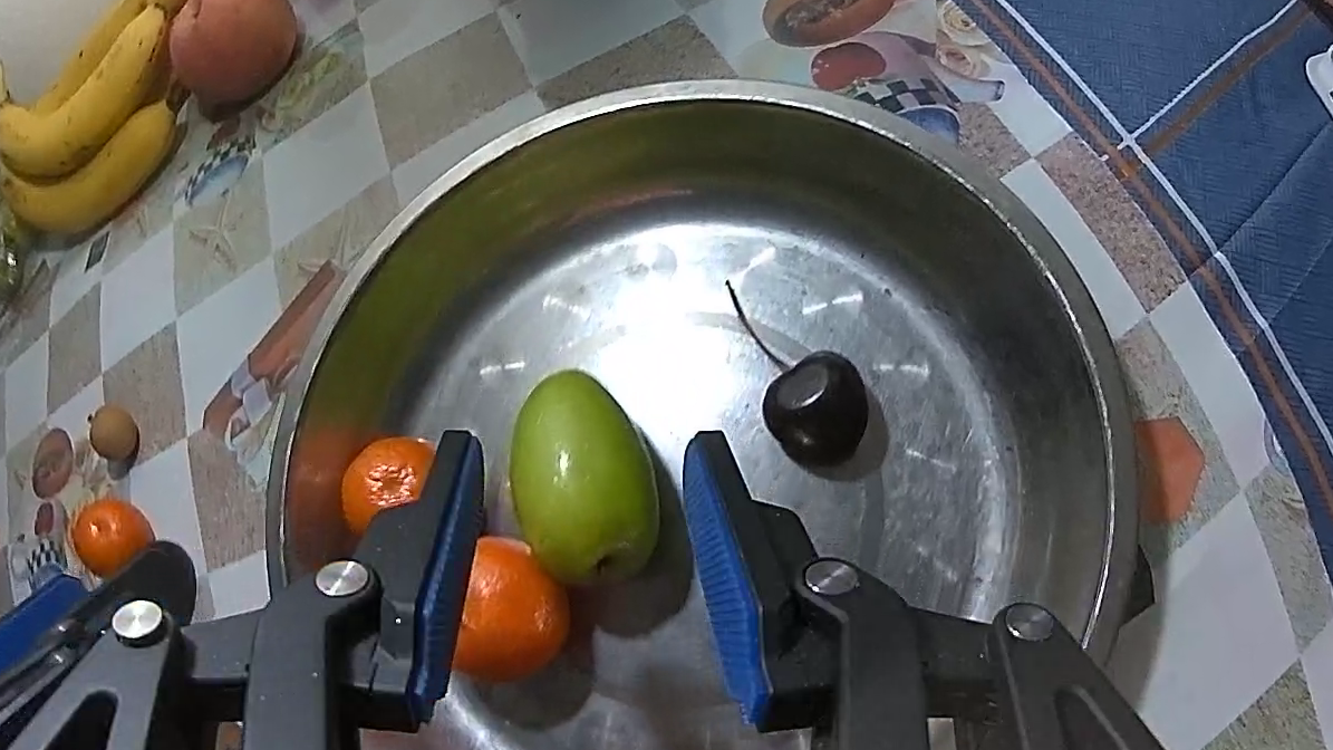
Need depth of the green oblong fruit at x=581, y=472 from the camera. Measure in cm.
Answer:
16 centimetres
How wide must the gripper open to fit around the green oblong fruit at x=581, y=472? Measure in cm.
Answer:
4 centimetres
